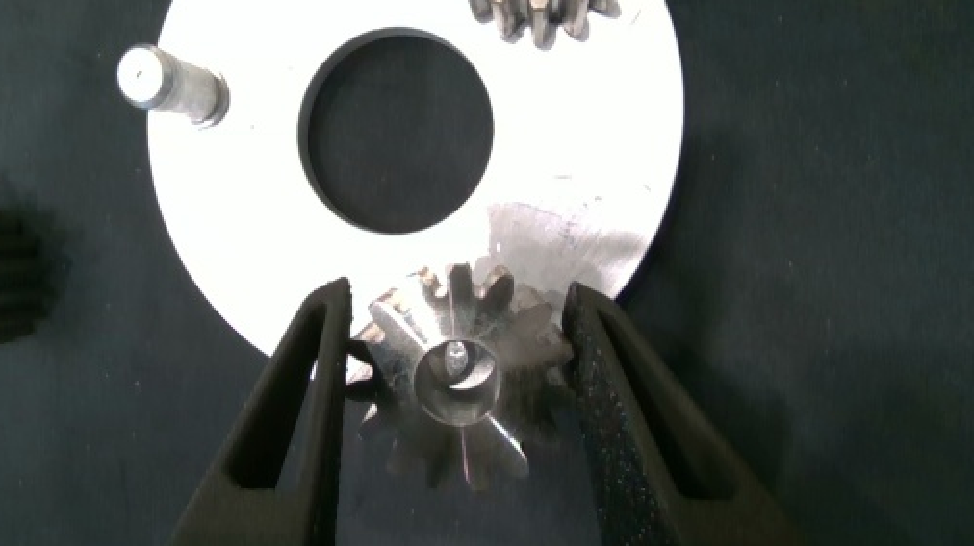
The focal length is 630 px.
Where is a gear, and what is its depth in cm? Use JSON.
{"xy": [466, 345], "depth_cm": 10.9}
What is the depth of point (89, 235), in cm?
18.6
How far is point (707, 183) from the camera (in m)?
0.151
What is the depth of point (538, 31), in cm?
14.1
